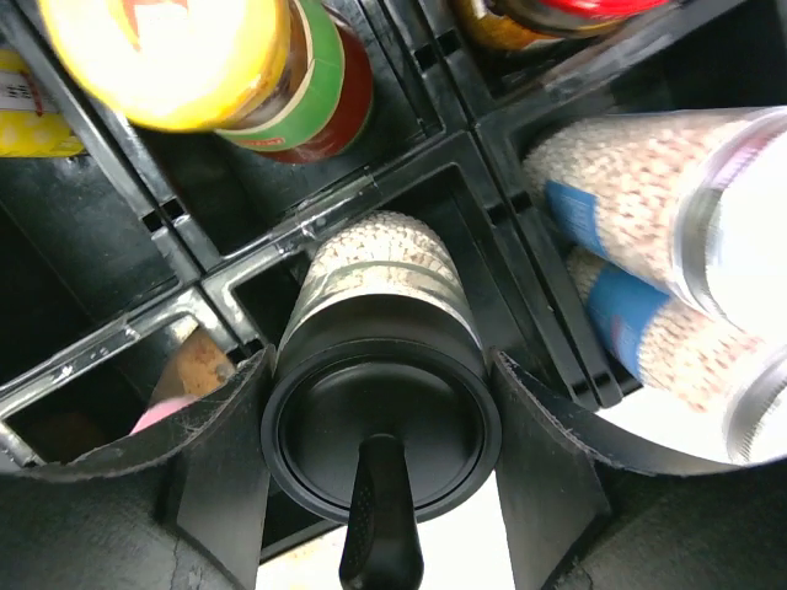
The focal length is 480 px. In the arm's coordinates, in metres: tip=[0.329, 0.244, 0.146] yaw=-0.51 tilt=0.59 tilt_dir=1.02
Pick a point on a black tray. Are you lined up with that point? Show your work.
Black tray: pixel (148, 221)
Spot straight below the gripper: (385, 363)
Error right in the picture ≈ -0.092 m
Error up in the picture ≈ 0.037 m
Picture right, in the arm's axes = (cos(yaw), sin(yaw)) = (cos(-0.51), sin(-0.51)) = (0.873, -0.488)
Picture up, in the arm's axes = (-sin(yaw), cos(yaw)) = (0.488, 0.873)
Move = error right * picture right + error up * picture up = -0.092 * (0.873, -0.488) + 0.037 * (0.488, 0.873) = (-0.062, 0.077) m
New position = tip + move = (0.329, 0.244) + (-0.062, 0.077) = (0.267, 0.321) m
Length of the move = sqrt((-0.062)^2 + 0.077^2) = 0.099 m
Lined up (within 0.02 m)? 0.099 >= 0.02, so no
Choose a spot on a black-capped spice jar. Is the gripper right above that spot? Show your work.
Black-capped spice jar: pixel (373, 264)
Spot straight below the gripper: (385, 363)
Error right in the picture ≈ -0.004 m
Error up in the picture ≈ 0.029 m
Picture right, in the arm's axes = (cos(yaw), sin(yaw)) = (cos(-0.51), sin(-0.51)) = (0.873, -0.488)
Picture up, in the arm's axes = (-sin(yaw), cos(yaw)) = (0.488, 0.873)
Move = error right * picture right + error up * picture up = -0.004 * (0.873, -0.488) + 0.029 * (0.488, 0.873) = (0.011, 0.027) m
New position = tip + move = (0.329, 0.244) + (0.011, 0.027) = (0.340, 0.271) m
Length of the move = sqrt(0.011^2 + 0.027^2) = 0.029 m
Lined up (within 0.02 m)? 0.029 >= 0.02, so no
